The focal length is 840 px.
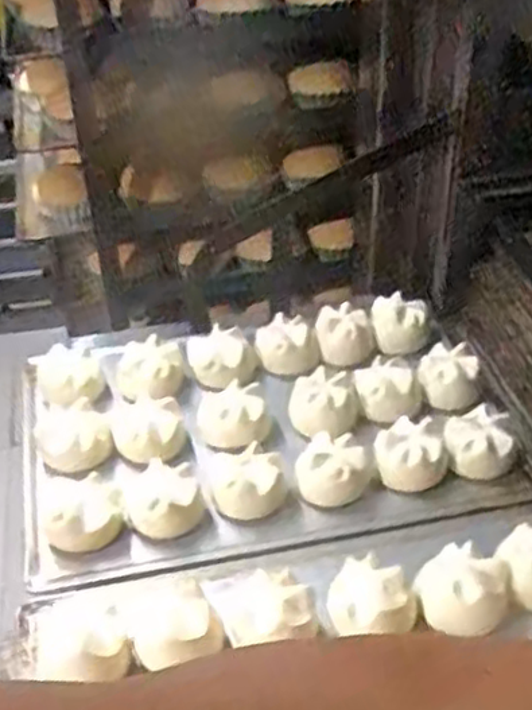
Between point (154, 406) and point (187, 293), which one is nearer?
point (154, 406)

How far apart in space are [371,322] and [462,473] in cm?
23.7

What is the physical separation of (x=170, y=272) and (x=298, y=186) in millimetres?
207

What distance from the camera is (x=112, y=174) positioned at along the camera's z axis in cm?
104.7

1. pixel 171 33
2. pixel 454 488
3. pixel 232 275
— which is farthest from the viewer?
pixel 232 275

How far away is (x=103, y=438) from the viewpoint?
0.759 metres

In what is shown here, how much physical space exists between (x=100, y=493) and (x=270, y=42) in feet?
2.038

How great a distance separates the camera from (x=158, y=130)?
98.8cm

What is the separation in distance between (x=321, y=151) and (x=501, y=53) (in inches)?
9.18

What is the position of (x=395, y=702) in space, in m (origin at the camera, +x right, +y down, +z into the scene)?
(0.043, 0.115, 0.270)

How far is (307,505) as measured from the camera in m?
0.711

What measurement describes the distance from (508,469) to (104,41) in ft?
2.113

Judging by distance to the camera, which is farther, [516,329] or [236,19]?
[236,19]

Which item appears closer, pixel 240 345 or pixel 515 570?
pixel 515 570

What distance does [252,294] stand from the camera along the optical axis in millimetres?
1143

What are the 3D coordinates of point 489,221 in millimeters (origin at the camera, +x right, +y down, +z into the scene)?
(239, -141, 923)

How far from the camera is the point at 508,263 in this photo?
894mm

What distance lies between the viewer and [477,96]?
0.913 metres

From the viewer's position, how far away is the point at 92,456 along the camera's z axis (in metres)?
0.763

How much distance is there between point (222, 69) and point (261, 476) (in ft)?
1.881

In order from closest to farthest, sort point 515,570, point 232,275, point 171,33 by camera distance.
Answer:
point 515,570
point 171,33
point 232,275

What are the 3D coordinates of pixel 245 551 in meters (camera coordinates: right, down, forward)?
(-0.017, 0.163, 0.686)

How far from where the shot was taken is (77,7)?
2.958 feet
